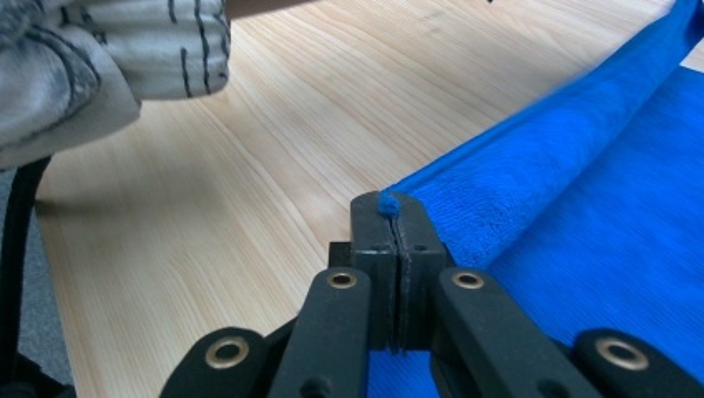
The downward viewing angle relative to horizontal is 53°.
